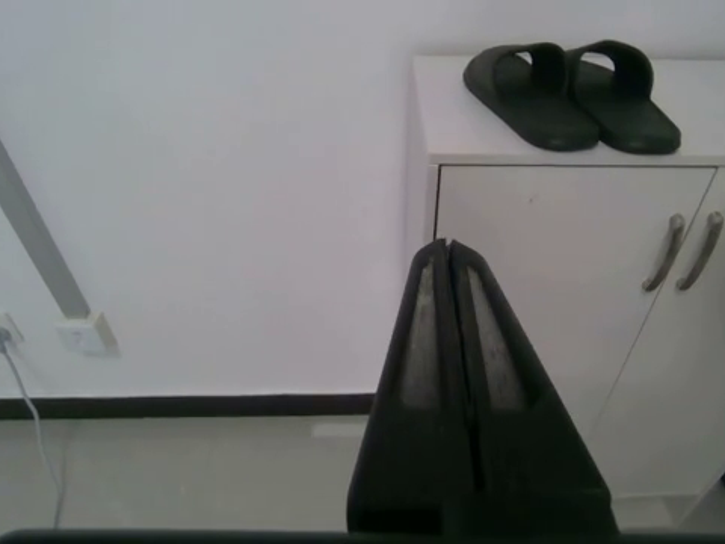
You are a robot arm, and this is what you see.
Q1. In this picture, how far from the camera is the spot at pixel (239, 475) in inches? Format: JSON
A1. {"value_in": 35.5}

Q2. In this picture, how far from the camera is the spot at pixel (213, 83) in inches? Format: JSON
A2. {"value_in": 23.6}

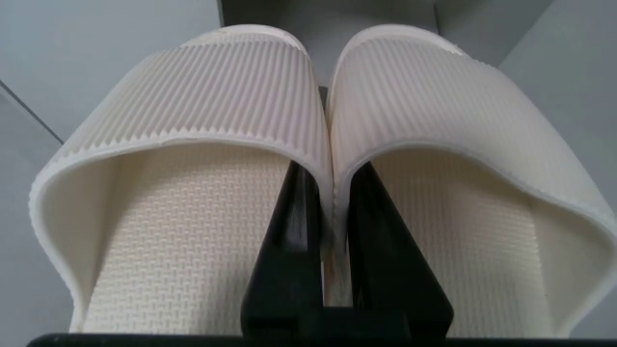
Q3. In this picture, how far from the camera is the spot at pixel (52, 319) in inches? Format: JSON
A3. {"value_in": 20.4}

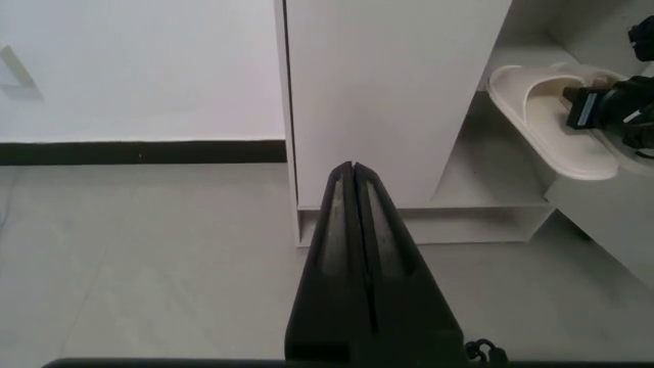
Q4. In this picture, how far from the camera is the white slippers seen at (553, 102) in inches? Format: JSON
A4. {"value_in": 15.2}

